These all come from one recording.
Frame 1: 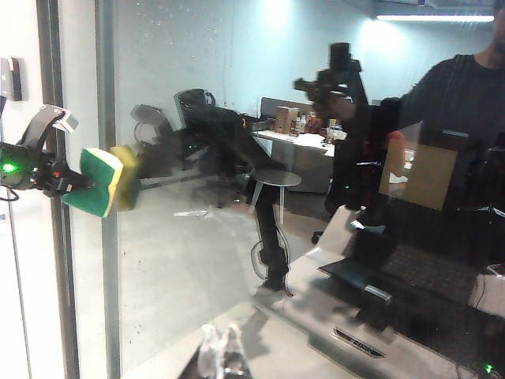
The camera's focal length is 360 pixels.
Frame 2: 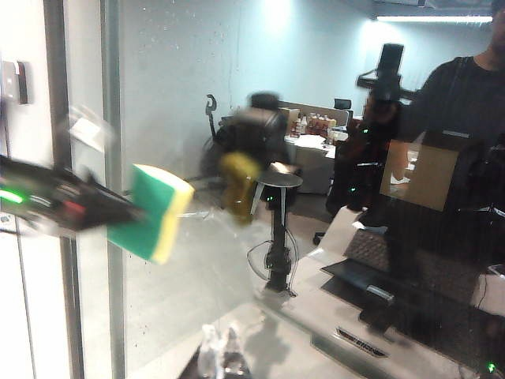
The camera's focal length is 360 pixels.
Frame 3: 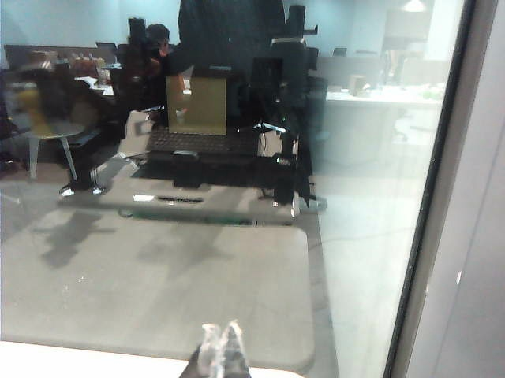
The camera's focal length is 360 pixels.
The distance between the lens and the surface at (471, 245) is 418 millimeters.
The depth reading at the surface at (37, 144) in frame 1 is 502 millimeters.
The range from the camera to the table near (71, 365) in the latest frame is 544 millimeters.
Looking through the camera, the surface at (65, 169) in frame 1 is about 523 millimeters away.
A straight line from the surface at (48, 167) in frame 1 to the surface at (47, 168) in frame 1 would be 4 millimeters long.
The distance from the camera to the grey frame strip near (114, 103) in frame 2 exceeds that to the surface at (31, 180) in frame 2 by 340 millimeters.
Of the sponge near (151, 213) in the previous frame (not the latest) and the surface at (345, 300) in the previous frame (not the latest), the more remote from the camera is the surface at (345, 300) in the previous frame (not the latest).
